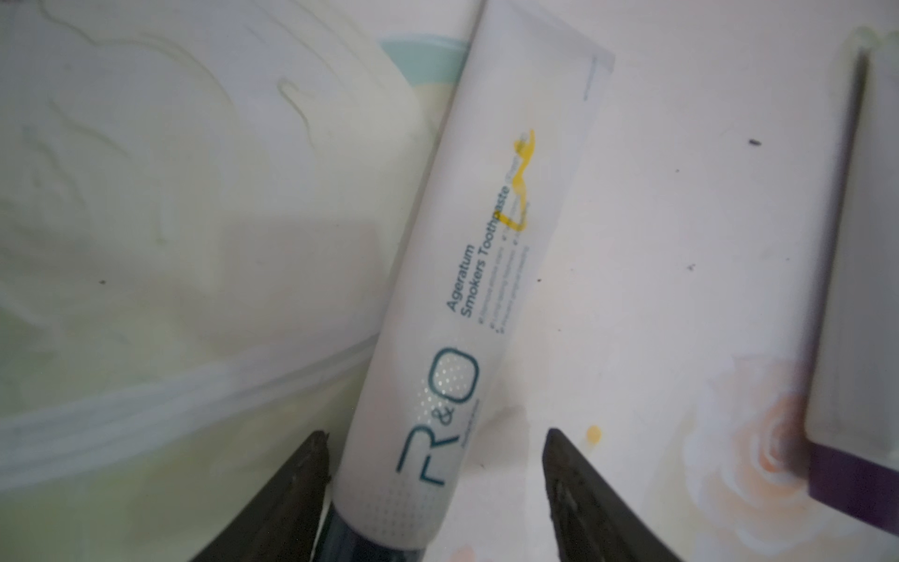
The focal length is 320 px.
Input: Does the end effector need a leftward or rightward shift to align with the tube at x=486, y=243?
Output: right
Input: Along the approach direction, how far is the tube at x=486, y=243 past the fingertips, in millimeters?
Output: around 22 millimeters
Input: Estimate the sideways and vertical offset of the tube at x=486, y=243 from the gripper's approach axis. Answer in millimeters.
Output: right: 12 millimeters / up: 55 millimeters
